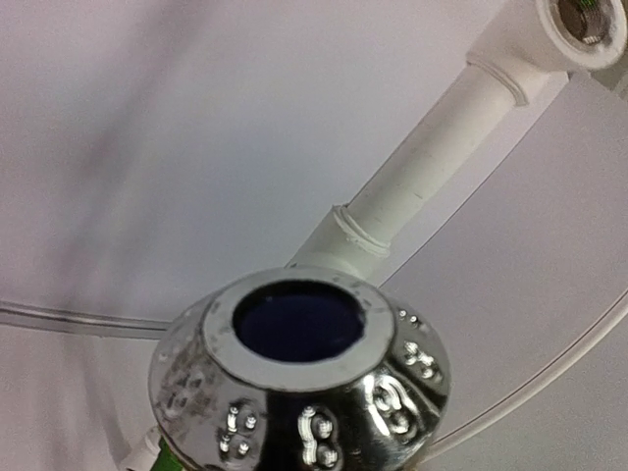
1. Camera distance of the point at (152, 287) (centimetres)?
53.0
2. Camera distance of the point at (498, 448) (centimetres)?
55.0
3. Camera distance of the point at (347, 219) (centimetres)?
14.2
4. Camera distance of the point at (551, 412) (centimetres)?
49.6
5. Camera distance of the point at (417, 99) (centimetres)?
48.6
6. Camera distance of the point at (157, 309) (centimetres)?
57.3
